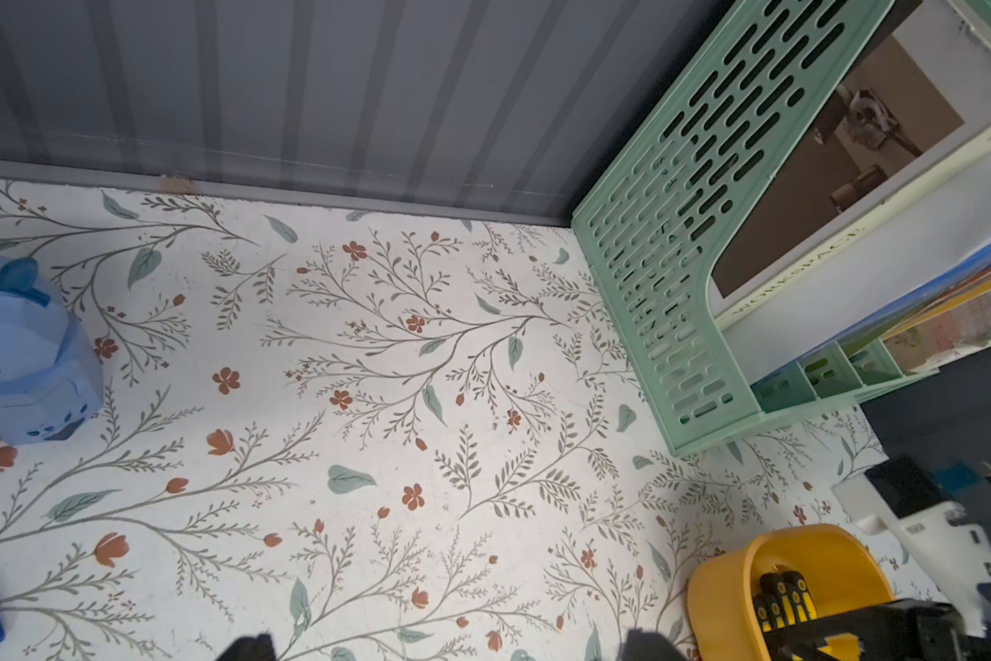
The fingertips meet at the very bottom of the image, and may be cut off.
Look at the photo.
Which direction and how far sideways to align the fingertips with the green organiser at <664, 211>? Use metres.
right 0.186 metres
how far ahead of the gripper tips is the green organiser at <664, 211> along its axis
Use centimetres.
roughly 35.3 centimetres
